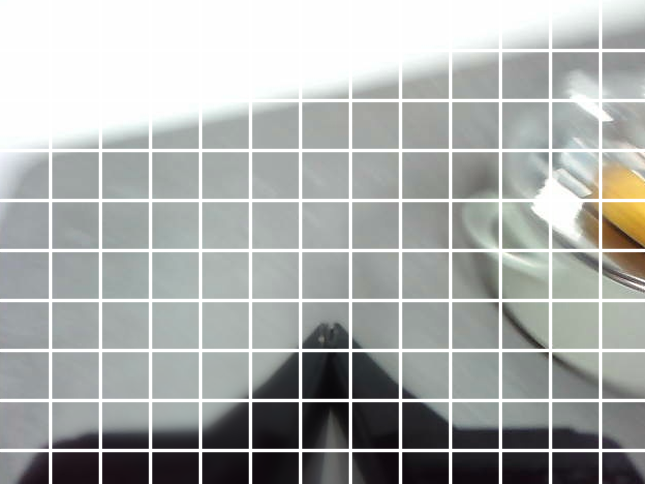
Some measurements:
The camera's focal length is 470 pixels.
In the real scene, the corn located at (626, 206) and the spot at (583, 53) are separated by sixteen inches, point to point.
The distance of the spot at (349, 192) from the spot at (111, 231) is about twelve inches.
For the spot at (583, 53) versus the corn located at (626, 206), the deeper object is the spot at (583, 53).
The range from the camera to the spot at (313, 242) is twenty-one inches.
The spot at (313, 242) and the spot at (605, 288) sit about twelve inches from each other.
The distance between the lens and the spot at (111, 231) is twenty-three inches.
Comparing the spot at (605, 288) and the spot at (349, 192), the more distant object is the spot at (349, 192).
